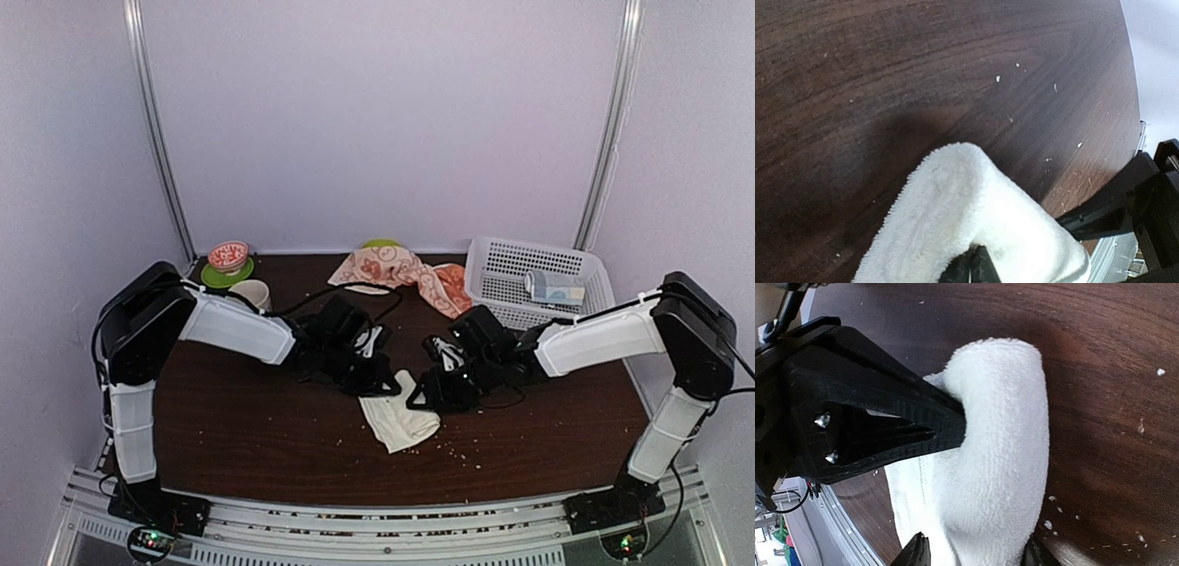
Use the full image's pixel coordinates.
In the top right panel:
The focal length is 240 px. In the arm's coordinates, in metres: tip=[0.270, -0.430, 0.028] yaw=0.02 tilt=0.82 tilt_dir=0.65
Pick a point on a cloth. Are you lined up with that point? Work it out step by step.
Cloth: pixel (961, 223)
Going straight down, the gripper lands at: (941, 240)
Offset right in the image ≈ -0.014 m, after correcting for the viewing angle (in raw pixels, the point is right of the landing spot)
Offset up in the image ≈ 0.021 m
Image right, in the arm's axes = (cos(yaw), sin(yaw)) = (cos(0.02), sin(0.02)) = (1.000, 0.020)
Image up, in the arm's axes = (-sin(yaw), cos(yaw)) = (-0.020, 1.000)
Move = offset right × image right + offset up × image up = -0.014 × (1.000, 0.020) + 0.021 × (-0.020, 1.000) = (-0.014, 0.021) m
New position = tip + move = (0.270, -0.430) + (-0.014, 0.021) = (0.256, -0.409) m
Length of the move = √((-0.014)² + 0.021²) = 0.025 m
Lined up (within 0.02 m)? 0.025 ≥ 0.02, so no
